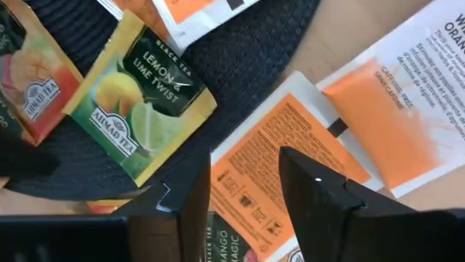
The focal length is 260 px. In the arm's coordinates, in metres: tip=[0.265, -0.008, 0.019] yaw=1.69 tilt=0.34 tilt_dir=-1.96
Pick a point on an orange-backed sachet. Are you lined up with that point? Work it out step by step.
Orange-backed sachet: pixel (257, 159)
Where the gripper would land: (260, 145)
Gap right in the image ~ -0.002 m
Gap up in the image ~ -0.008 m
Image right, in the arm's axes = (cos(yaw), sin(yaw)) = (cos(1.69), sin(1.69)) = (-0.119, 0.993)
Image up, in the arm's axes = (-sin(yaw), cos(yaw)) = (-0.993, -0.119)
Move = gap right * image right + gap up * image up = -0.002 * (-0.119, 0.993) + (-0.008) * (-0.993, -0.119) = (0.008, -0.001) m
New position = tip + move = (0.265, -0.008) + (0.008, -0.001) = (0.273, -0.009) m
Length of the move = sqrt(0.008**2 + (-0.001)**2) = 0.008 m
Lined up (within 0.02 m)? 0.008 < 0.02, so yes
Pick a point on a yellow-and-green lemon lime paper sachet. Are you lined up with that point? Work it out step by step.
Yellow-and-green lemon lime paper sachet: pixel (140, 96)
Where the gripper would land: (260, 145)
Gap right in the image ~ -0.065 m
Gap up in the image ~ 0.023 m
Image right, in the arm's axes = (cos(yaw), sin(yaw)) = (cos(1.69), sin(1.69)) = (-0.119, 0.993)
Image up, in the arm's axes = (-sin(yaw), cos(yaw)) = (-0.993, -0.119)
Move = gap right * image right + gap up * image up = -0.065 * (-0.119, 0.993) + 0.023 * (-0.993, -0.119) = (-0.015, -0.067) m
New position = tip + move = (0.265, -0.008) + (-0.015, -0.067) = (0.250, -0.075) m
Length of the move = sqrt((-0.015)**2 + (-0.067)**2) = 0.069 m
Lined up (within 0.02 m)? 0.069 >= 0.02, so no
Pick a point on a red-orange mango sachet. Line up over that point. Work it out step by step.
Red-orange mango sachet: pixel (26, 72)
Where the gripper would land: (260, 145)
Gap right in the image ~ -0.144 m
Gap up in the image ~ 0.034 m
Image right, in the arm's axes = (cos(yaw), sin(yaw)) = (cos(1.69), sin(1.69)) = (-0.119, 0.993)
Image up, in the arm's axes = (-sin(yaw), cos(yaw)) = (-0.993, -0.119)
Move = gap right * image right + gap up * image up = -0.144 * (-0.119, 0.993) + 0.034 * (-0.993, -0.119) = (-0.017, -0.147) m
New position = tip + move = (0.265, -0.008) + (-0.017, -0.147) = (0.248, -0.155) m
Length of the move = sqrt((-0.017)**2 + (-0.147)**2) = 0.148 m
Already lined up (within 0.02 m)? 0.148 >= 0.02, so no
